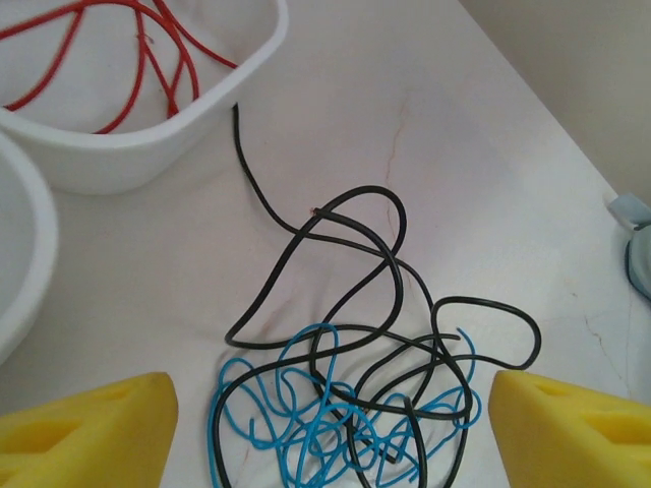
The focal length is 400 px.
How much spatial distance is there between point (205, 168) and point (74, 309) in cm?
9.9

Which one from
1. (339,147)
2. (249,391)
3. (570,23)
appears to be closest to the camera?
(249,391)

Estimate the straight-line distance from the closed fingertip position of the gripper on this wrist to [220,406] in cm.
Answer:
10.8

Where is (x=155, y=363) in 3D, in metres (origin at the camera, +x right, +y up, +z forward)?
(-0.078, -0.054, 0.180)

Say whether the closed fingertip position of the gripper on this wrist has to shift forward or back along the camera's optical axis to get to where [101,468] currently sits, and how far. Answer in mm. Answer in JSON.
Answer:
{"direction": "back", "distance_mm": 28}

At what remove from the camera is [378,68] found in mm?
333

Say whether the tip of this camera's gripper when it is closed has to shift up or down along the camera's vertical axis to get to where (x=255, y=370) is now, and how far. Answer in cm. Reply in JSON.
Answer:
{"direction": "down", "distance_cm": 2.5}

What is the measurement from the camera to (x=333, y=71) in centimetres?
30.5

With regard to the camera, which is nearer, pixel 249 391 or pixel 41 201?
pixel 41 201

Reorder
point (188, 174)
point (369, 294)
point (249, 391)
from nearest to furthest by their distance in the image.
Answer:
point (249, 391)
point (188, 174)
point (369, 294)

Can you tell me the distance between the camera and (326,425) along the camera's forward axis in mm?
201

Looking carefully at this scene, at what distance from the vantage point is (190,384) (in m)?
0.184

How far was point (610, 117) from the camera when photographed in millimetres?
466

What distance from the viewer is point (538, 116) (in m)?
0.425

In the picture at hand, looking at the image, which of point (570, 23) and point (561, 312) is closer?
point (561, 312)

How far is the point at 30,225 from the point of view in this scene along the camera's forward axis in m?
0.128

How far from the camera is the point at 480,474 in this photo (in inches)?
9.19

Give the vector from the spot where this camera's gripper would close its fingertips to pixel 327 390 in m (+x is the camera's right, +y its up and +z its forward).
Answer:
(-0.001, -0.040, 0.110)

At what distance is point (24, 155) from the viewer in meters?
0.127

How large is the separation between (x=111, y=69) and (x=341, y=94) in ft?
0.505

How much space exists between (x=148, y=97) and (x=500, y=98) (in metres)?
0.337

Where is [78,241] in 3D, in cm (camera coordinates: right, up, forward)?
(-11.5, 0.1, 18.4)

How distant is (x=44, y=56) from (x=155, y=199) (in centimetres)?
9.5

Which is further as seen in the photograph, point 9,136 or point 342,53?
point 342,53

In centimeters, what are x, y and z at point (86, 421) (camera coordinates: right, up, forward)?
(-4.2, -3.1, 6.9)

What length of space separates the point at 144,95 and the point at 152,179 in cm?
5.3

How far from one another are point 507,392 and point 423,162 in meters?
0.250
